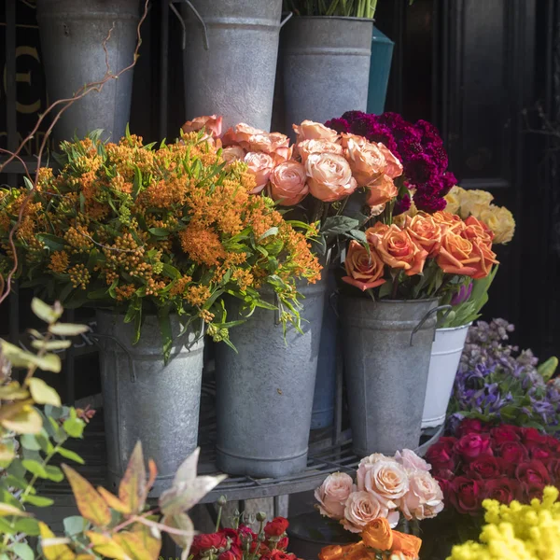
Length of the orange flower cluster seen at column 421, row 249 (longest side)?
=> 0.25 m
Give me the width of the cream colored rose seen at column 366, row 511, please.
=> 0.09 m
